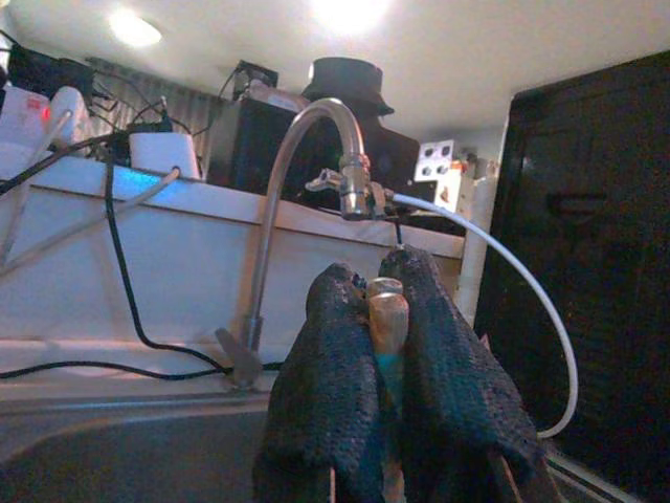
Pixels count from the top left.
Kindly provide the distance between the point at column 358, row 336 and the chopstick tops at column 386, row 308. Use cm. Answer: I get 0.7 cm.
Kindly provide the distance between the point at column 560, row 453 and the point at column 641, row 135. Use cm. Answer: I get 35.1 cm.
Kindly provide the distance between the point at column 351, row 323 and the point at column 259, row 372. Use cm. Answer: I get 43.7 cm.
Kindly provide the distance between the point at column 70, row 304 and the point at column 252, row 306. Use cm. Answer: I get 19.0 cm.
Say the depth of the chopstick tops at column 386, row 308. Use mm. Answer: The depth is 74 mm.
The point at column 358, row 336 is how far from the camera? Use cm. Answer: Roughly 7.0 cm from the viewpoint.
